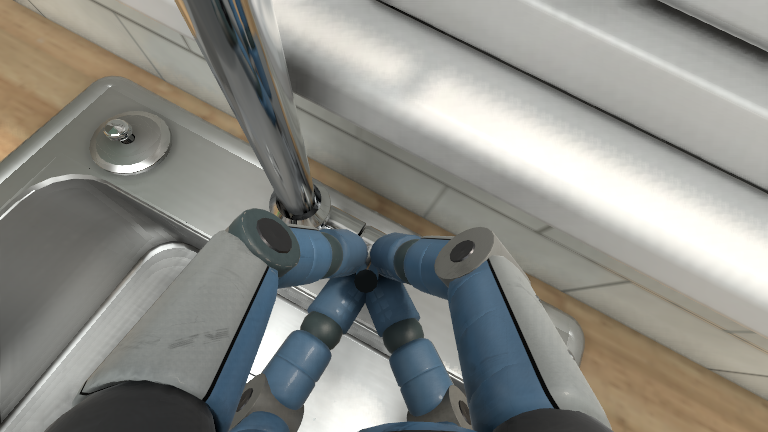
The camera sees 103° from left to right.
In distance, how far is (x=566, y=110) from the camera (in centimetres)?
12.4

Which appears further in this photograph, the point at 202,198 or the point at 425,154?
the point at 202,198

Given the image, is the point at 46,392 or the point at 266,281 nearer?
the point at 266,281

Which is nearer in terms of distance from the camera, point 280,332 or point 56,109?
point 56,109

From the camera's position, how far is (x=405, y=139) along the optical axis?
12.8 cm

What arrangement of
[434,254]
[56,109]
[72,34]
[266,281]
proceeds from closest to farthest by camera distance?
[266,281], [434,254], [56,109], [72,34]

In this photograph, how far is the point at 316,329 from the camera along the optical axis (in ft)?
0.431

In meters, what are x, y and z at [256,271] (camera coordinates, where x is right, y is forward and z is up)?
(-0.030, 0.073, -0.013)

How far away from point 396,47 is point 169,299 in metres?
0.115

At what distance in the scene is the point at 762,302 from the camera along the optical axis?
11.1 cm

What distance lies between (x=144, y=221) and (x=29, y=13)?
244 millimetres

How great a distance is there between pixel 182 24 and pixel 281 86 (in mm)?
75

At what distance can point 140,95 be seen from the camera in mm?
308

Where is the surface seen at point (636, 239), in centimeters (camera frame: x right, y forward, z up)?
(9.4, 11.4, -0.9)

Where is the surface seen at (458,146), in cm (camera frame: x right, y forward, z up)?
(2.8, 11.8, 2.7)

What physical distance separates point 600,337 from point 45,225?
0.533m

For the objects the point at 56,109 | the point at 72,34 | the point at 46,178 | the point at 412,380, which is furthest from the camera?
the point at 72,34

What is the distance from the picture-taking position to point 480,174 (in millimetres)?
125

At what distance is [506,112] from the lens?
120mm

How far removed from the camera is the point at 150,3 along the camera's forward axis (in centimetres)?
13.3

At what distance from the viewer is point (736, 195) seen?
0.393 ft

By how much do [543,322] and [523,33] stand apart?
104mm

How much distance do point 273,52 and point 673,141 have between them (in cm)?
15.0
